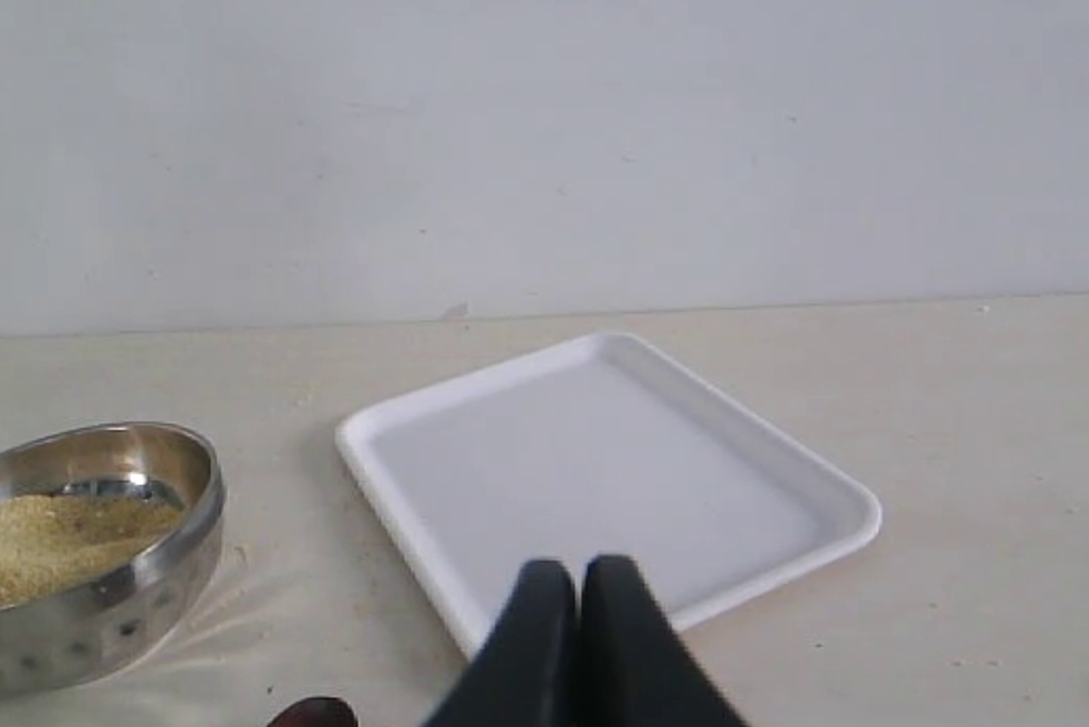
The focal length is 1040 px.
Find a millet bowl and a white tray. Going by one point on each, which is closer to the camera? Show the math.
Millet bowl: at (66, 639), depth ≈ 40.1 cm
White tray: at (580, 449), depth ≈ 55.2 cm
Compare the depths: 40.1 < 55.2
Answer: millet bowl
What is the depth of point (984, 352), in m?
0.600
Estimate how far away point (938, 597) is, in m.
0.423
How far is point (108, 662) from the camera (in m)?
0.425
